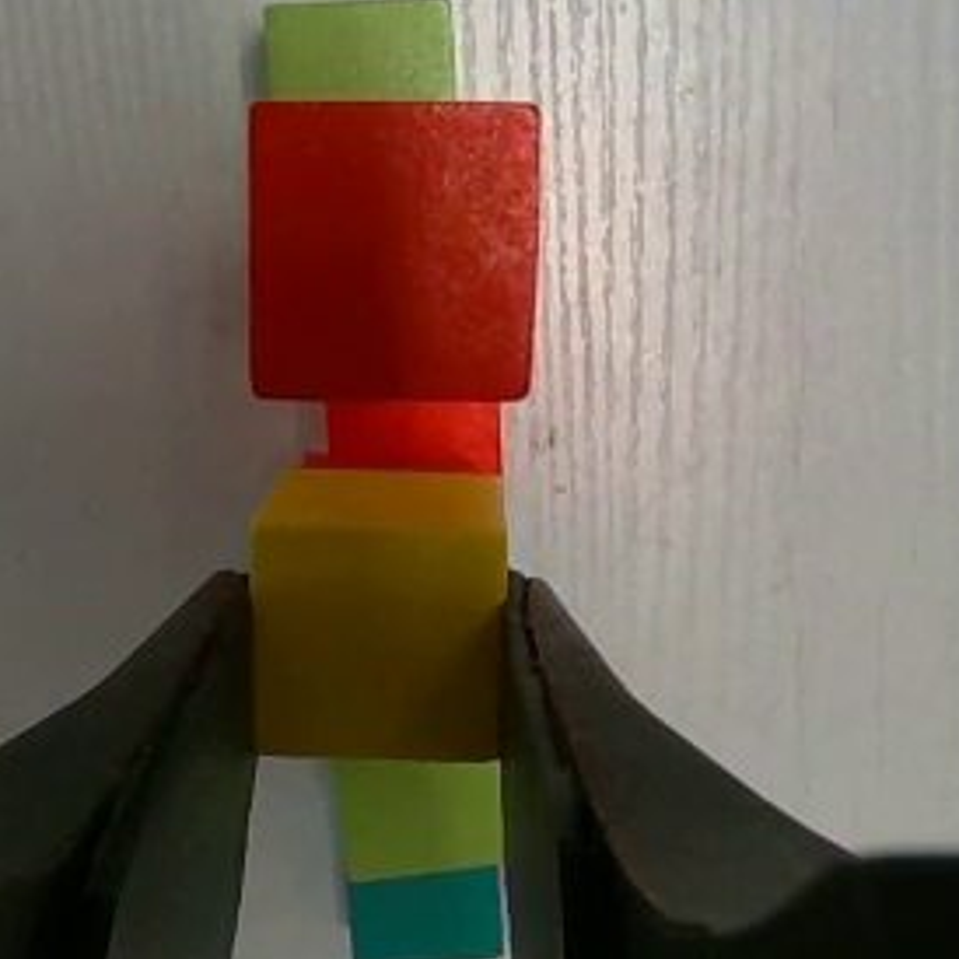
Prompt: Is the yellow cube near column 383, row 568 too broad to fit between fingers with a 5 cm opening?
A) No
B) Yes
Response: A) No

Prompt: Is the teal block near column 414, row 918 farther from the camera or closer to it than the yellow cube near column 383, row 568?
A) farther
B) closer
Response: A) farther

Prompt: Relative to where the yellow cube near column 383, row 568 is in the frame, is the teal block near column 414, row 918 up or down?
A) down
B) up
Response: A) down

